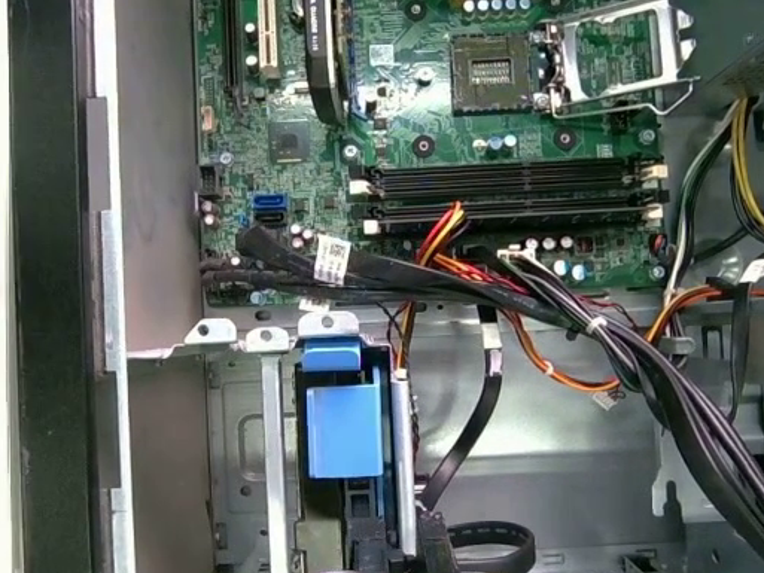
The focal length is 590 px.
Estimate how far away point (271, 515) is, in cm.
17.2
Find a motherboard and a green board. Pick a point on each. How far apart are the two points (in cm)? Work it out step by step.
Motherboard: at (382, 87), depth ≈ 31.3 cm
Green board: at (398, 49), depth ≈ 31.5 cm
Difference across the image ≈ 2.2 cm
Depth difference = 31.5 - 31.3 = 0.2 cm
Total distance = sqrt(difference across the image^2 + depth difference^2) = sqrt(2.2^2 + 0.2^2) = 2.2 cm
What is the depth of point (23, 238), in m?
0.16
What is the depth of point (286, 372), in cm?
18.0
